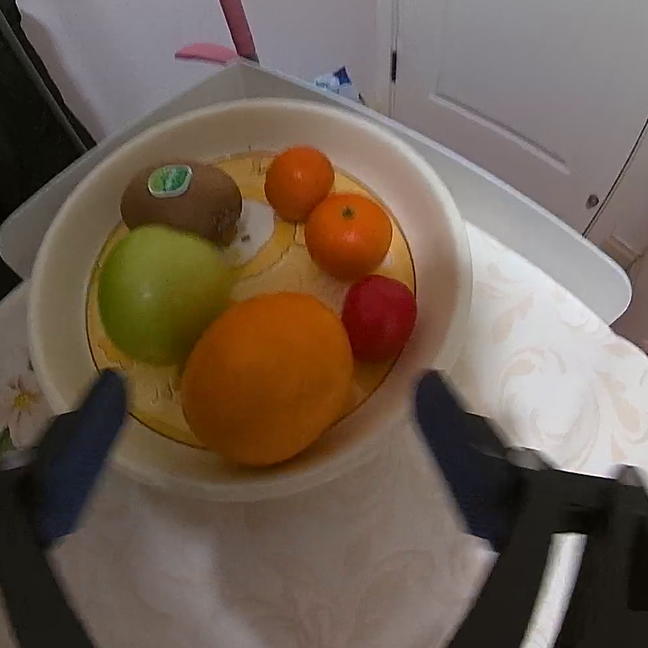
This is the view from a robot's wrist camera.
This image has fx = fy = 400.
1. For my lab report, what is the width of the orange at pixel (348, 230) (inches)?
1.4 in
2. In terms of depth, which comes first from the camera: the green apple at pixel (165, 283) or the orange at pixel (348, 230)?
the green apple
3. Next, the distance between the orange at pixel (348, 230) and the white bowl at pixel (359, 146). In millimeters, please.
59 mm
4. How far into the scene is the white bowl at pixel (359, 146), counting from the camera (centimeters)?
19.4 cm
